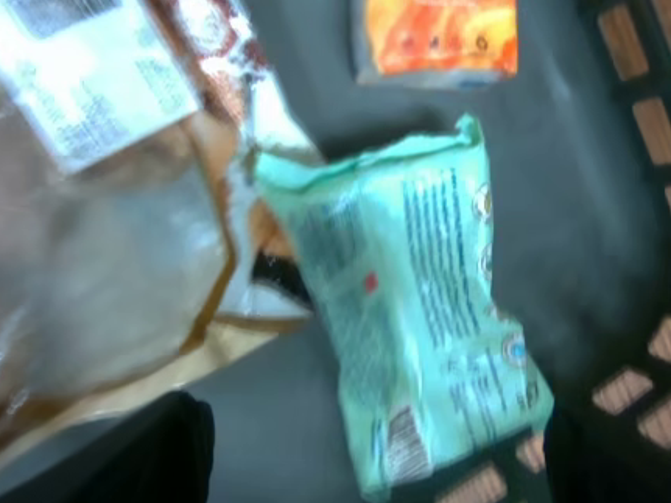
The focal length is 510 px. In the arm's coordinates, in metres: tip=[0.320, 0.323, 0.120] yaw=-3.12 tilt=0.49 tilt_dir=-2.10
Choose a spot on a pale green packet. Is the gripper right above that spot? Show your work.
Pale green packet: at (383, 214)
Where the gripper would land: (310, 320)
Gap right in the picture ≈ 0.018 m
Gap up in the picture ≈ 0.039 m
Picture right, in the arm's axes = (cos(yaw), sin(yaw)) = (cos(-3.12), sin(-3.12)) = (-1.000, -0.022)
Picture up, in the arm's axes = (-sin(yaw), cos(yaw)) = (0.022, -1.000)
Move = gap right · picture right + gap up · picture up = 0.018 · (-1.000, -0.022) + 0.039 · (0.022, -1.000) = (-0.017, -0.039) m
New position = tip + move = (0.320, 0.323) + (-0.017, -0.039) = (0.303, 0.284) m
Distance to move = √((-0.017)² + (-0.039)²) = 0.043 m
Lined up (within 0.02 m)? 0.043 ≥ 0.02, so no
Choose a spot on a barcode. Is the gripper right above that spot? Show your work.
Barcode: at (407, 457)
Where the gripper would land: (310, 320)
Gap right in the picture ≈ 0.030 m
Gap up in the picture ≈ -0.045 m
Picture right, in the arm's axes = (cos(yaw), sin(yaw)) = (cos(-3.12), sin(-3.12)) = (-1.000, -0.022)
Picture up, in the arm's axes = (-sin(yaw), cos(yaw)) = (0.022, -1.000)
Move = gap right · picture right + gap up · picture up = 0.030 · (-1.000, -0.022) + (-0.045) · (0.022, -1.000) = (-0.031, 0.044) m
New position = tip + move = (0.320, 0.323) + (-0.031, 0.044) = (0.289, 0.367) m
Distance to move = √((-0.031)² + 0.044²) = 0.054 m
Lined up (within 0.02 m)? 0.054 ≥ 0.02, so no
